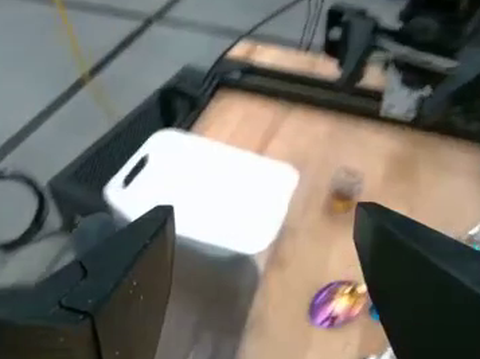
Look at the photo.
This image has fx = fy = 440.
In the gripper's forward direction, the gap from the tips to the white cutting board at pixel 225,186 measures 36.4 centimetres.
The horizontal offset in the image from the tool tip to the white cutting board at pixel 225,186 is 0.7 centimetres to the left.
